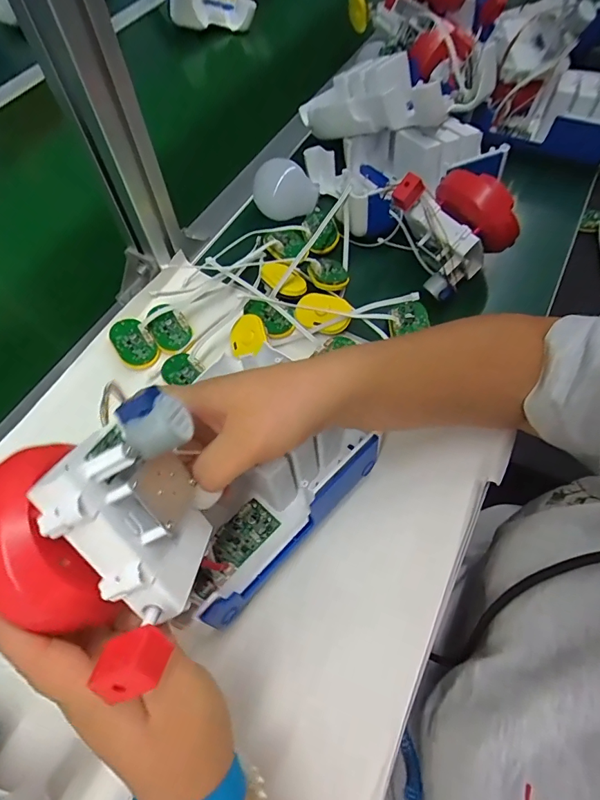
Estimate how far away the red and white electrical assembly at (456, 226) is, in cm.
40.0
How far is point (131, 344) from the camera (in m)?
0.394
